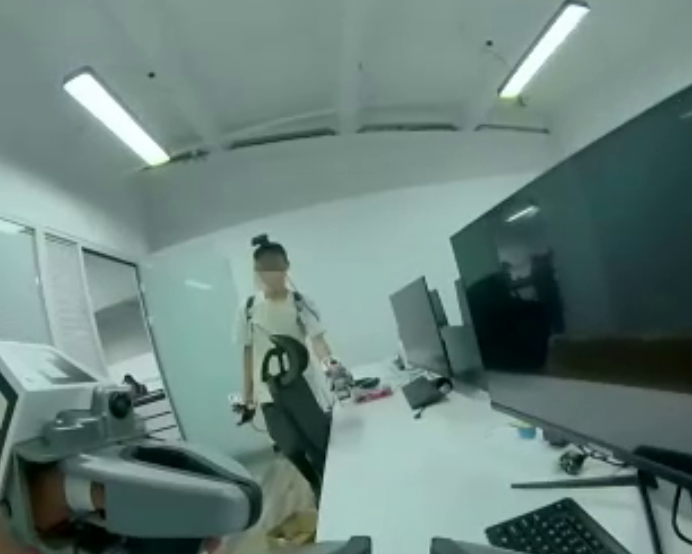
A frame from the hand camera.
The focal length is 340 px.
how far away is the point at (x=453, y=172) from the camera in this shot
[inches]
about 157.8 in
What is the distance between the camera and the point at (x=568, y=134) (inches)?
about 152.4 in
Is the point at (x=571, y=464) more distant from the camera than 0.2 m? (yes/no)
yes
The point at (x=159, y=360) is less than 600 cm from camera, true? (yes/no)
yes
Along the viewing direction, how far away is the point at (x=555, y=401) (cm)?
about 41.7 cm
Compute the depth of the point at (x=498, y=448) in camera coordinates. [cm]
about 62.4 cm
